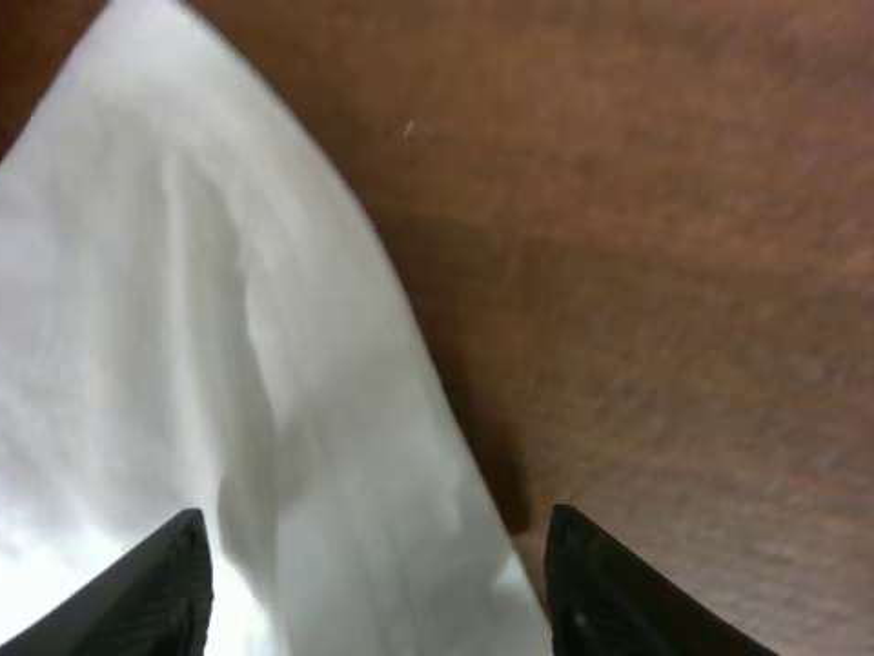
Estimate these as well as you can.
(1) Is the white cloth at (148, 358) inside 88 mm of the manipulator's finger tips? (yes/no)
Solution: Yes.
